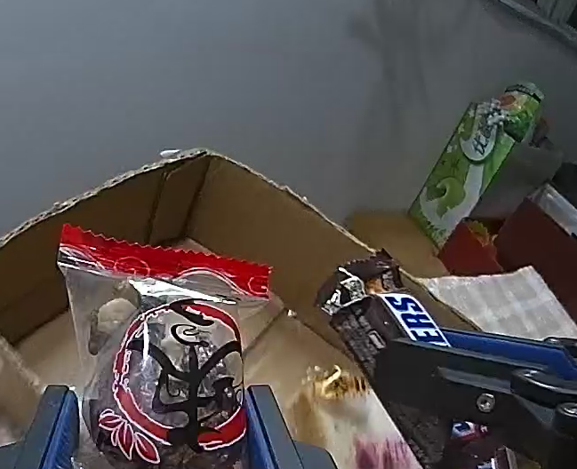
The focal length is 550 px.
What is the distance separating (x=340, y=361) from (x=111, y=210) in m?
0.148

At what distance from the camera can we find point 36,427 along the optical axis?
0.088 metres

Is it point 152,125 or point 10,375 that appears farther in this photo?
point 152,125

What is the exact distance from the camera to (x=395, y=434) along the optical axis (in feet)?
0.733

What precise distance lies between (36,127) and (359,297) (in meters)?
0.523

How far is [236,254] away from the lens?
31.3 cm

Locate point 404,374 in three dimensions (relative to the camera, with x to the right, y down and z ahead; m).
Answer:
(0.035, 0.040, 0.154)

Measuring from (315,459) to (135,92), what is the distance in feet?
1.921

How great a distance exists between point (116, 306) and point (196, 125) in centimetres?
57.6

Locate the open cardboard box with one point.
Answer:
(10,292)

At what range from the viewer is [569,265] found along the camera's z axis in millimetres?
781

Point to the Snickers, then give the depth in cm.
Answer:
(371, 329), 17.2 cm

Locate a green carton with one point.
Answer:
(472, 177)

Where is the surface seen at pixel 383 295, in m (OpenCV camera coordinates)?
(0.032, 0.019, 0.177)

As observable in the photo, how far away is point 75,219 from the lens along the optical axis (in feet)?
0.727

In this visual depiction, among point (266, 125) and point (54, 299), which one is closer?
point (54, 299)

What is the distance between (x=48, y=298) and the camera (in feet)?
0.745

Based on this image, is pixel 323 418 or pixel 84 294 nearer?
pixel 84 294

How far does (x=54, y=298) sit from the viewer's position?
0.232m

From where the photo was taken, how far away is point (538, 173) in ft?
2.974

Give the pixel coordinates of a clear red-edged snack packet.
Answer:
(165,390)
